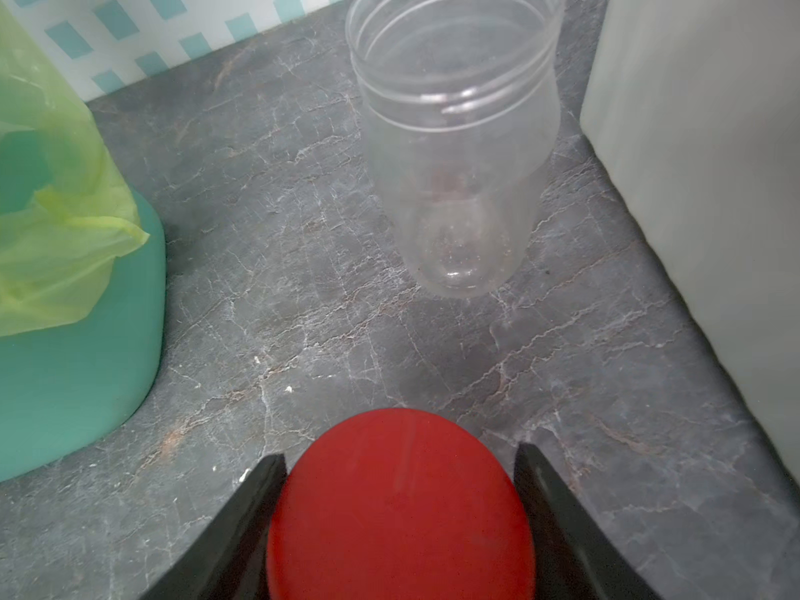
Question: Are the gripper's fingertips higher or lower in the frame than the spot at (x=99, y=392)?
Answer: In the frame, the gripper's fingertips appear lower than the spot at (x=99, y=392).

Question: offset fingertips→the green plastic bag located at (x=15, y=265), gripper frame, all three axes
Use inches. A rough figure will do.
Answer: To get to the green plastic bag: 6 inches left, 1 inch up and 2 inches forward.

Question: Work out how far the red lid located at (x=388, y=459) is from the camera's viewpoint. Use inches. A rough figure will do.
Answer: 3 inches or so.

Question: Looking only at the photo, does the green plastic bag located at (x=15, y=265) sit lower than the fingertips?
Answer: No.

